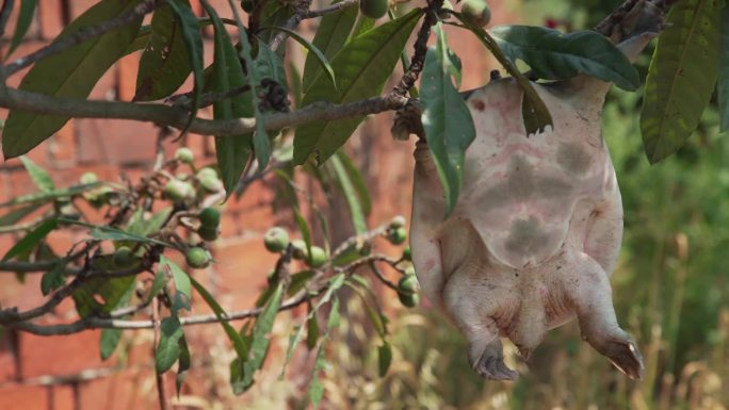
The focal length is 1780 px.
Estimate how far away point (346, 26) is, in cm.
214.0
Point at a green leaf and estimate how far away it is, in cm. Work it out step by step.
Position in the image: (446, 119)
Edge pixels: (435, 28), (452, 209)
Span in pixels = √((452 - 435)² + (209 - 28)²) = 182 px
Physical span ≈ 17.0 cm
Depth = focal length · physical span / span in pixels = 1780 · 17.0 / 182 = 166.3 cm
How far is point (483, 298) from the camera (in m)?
1.806
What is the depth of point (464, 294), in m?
1.807
